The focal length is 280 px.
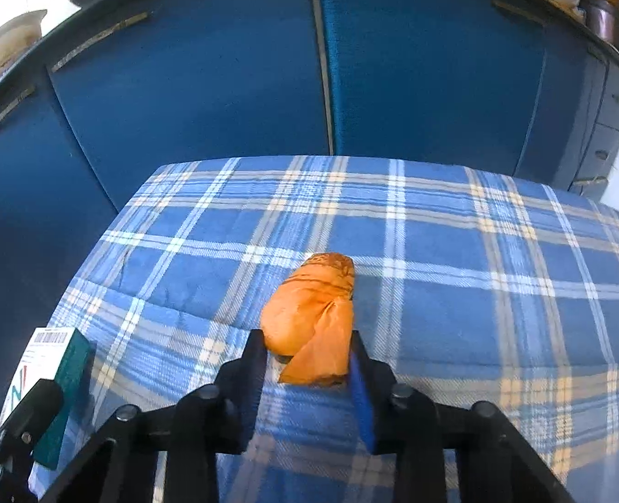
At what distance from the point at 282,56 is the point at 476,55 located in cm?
32.1

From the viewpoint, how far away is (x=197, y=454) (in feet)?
0.163

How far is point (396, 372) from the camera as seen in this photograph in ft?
0.378

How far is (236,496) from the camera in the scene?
84 millimetres

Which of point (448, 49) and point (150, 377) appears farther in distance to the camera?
point (448, 49)

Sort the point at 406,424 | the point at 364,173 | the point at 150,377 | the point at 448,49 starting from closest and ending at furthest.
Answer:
1. the point at 406,424
2. the point at 150,377
3. the point at 364,173
4. the point at 448,49

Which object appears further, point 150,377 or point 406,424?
point 150,377

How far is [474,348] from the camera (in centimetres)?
11.6

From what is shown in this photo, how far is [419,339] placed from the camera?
0.125 meters

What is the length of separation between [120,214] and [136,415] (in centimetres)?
24.0

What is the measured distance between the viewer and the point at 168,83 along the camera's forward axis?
288 mm

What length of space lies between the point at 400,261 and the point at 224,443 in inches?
5.15

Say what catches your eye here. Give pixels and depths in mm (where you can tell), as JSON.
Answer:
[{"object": "checked tablecloth", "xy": [445, 284], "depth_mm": 143}, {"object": "medicine box", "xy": [55, 376]}, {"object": "orange bag", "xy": [312, 325], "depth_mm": 111}]

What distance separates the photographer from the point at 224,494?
0.275 feet

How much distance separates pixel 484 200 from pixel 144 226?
0.279 metres

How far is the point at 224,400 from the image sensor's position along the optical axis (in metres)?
0.073

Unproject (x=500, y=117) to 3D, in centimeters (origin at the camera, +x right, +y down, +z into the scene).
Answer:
(37.9, -27.2, 41.9)

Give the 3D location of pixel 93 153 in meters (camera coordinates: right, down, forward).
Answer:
(-0.324, -0.153, 0.316)
